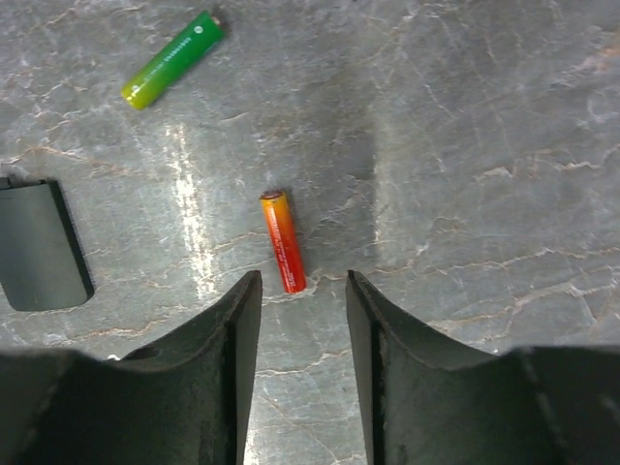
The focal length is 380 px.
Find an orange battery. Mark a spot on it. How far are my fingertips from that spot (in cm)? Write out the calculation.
Where the fingertips would meet: pixel (302, 279), depth ≈ 14.9 cm
Orange battery: pixel (274, 202), depth ≈ 15.0 cm
Forward = object depth − fingertip depth = 15.0 − 14.9 = 0.1 cm
Right of the fingertips ≈ -1.1 cm
Down from the fingertips ≈ -3.0 cm
Total distance = √(forward² + right² + down²) = √(0.1² + (-1.1)² + (-3.0)²) = 3.2 cm
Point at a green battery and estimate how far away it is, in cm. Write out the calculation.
Pixel: (203, 33)
Edge pixels: (128, 102), (216, 21)
Apparent span = √((216 − 128)² + (102 − 21)²) = 120 px
True span ≈ 4.3 cm
Distance = focal length × true span / apparent span = 380 × 4.3 / 120 = 13.6 cm
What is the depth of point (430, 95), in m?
0.143
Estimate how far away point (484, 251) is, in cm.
16.4
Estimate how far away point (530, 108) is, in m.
0.144
